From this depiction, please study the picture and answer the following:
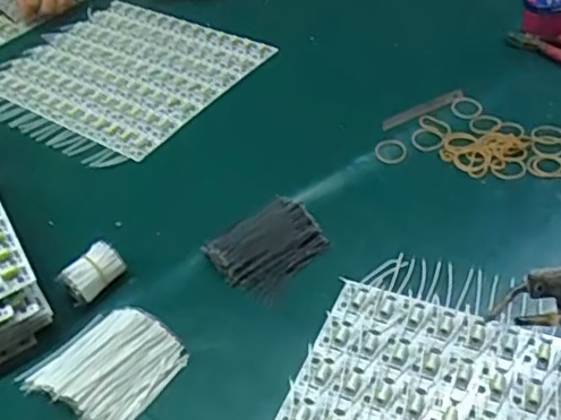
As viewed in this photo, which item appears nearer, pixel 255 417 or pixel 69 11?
pixel 255 417

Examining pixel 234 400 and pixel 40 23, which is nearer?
pixel 234 400

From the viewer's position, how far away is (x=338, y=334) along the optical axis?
0.489 meters

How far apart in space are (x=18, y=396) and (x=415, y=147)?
1.328ft

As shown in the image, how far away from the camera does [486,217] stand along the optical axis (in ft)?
1.818

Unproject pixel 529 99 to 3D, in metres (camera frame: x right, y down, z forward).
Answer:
(0.249, -0.111, 0.655)

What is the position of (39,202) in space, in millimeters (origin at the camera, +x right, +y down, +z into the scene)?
(-245, -8, 661)

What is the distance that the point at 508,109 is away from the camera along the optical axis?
650 millimetres

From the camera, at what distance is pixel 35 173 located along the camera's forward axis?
0.666 metres

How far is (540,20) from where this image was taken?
0.708 meters

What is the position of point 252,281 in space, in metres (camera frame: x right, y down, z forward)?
(-0.023, 0.058, 0.534)

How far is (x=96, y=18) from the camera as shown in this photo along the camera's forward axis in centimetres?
88.7

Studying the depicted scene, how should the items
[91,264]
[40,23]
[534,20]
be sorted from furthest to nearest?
[40,23] > [534,20] > [91,264]

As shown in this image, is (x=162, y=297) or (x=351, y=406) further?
(x=162, y=297)

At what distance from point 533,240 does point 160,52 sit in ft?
1.641

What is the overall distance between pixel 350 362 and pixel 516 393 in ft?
0.362

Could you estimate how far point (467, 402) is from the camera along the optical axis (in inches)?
17.06

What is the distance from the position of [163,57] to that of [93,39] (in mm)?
115

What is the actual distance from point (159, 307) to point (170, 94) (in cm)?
30.0

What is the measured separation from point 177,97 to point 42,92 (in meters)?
0.174

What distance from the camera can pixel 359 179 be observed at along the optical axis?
61.7cm

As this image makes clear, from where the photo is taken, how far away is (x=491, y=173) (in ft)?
1.945

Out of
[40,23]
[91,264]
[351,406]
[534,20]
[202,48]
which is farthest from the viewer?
[40,23]
